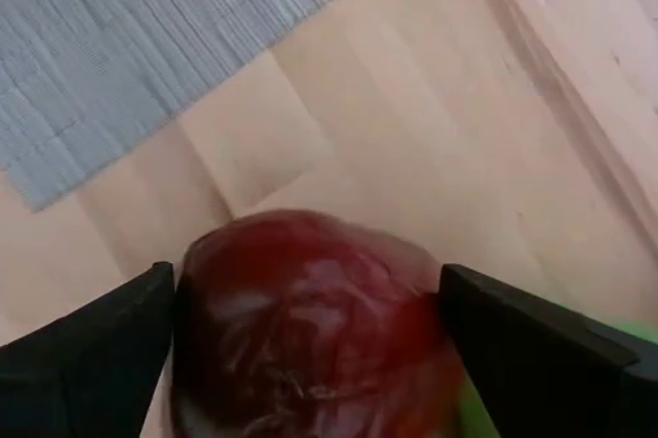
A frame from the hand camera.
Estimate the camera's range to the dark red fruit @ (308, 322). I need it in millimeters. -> 88
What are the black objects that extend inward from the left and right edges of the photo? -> The fingers of a gripper
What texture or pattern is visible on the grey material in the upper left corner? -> It has a ribbed texture of fine parallel lines.
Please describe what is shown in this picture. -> A glossy, dark red, rounded object is positioned between two black gripper fingers above a pale wood-toned surface, with a grey ribbed material at the upper left and a bit of green at the lower right.
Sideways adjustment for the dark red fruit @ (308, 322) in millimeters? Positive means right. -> -4
